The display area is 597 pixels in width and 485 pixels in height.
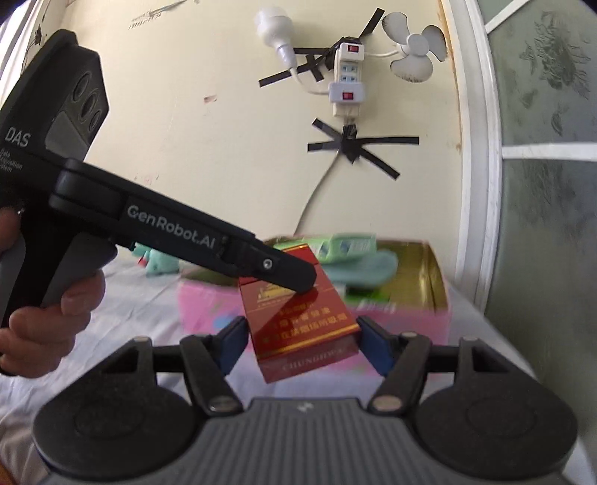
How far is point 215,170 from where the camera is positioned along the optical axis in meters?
0.58

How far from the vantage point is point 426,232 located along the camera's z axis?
567 mm

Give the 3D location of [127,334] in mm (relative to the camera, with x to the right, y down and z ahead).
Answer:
(-238, 104, 307)

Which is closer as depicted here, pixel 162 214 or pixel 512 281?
pixel 162 214

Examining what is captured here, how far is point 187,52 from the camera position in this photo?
50.2 cm

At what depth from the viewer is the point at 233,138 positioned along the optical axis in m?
0.56

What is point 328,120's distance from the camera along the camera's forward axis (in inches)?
20.73

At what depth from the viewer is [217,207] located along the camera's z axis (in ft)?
2.00

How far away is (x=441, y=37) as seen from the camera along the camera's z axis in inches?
12.60

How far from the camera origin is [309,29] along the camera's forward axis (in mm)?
465

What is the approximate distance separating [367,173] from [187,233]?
0.52m

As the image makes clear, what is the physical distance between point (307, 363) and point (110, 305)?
43.3 cm

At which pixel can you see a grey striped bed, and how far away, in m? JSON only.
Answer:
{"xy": [142, 295], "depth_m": 0.438}

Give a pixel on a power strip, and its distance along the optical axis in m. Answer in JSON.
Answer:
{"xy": [345, 80], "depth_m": 0.463}

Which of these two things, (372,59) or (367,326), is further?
(372,59)

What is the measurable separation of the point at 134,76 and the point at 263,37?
0.40m

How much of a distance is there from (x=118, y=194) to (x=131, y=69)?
2.582ft

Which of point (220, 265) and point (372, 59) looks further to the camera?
point (372, 59)

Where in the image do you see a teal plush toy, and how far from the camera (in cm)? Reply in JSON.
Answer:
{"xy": [161, 263], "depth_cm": 53.3}

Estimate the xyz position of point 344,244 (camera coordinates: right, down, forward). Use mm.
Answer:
(44, -15, 312)
